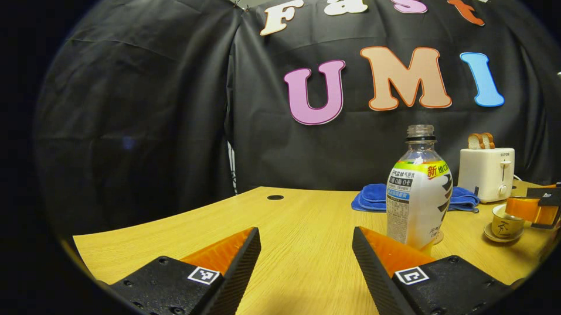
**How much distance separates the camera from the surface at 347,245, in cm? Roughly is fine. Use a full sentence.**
Relative to the camera, the surface at 347,245 sits at a depth of 28 cm.

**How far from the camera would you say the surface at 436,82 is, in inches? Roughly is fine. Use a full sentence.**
Along the camera's viewing axis, the surface at 436,82 is 20 in out.

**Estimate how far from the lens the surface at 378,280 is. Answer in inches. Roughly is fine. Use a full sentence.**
From the lens, the surface at 378,280 is about 3 in away.

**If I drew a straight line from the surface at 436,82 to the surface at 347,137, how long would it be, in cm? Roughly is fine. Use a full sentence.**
The surface at 436,82 and the surface at 347,137 are 48 cm apart.

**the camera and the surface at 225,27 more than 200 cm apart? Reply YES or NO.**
NO

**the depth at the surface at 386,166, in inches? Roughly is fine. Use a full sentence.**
The surface at 386,166 has a depth from the camera of 26 in.

